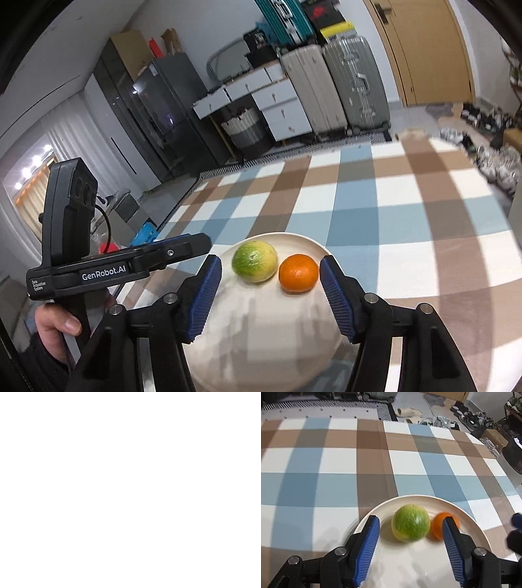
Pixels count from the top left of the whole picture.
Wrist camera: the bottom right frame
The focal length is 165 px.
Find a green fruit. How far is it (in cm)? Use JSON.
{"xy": [411, 522], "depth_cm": 20.7}
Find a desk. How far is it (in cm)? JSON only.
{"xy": [308, 475], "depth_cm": 26.5}
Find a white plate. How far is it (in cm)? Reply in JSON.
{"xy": [469, 523], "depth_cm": 26.9}
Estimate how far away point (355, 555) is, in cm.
7.4
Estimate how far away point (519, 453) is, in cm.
87.8
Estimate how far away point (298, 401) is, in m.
1.346
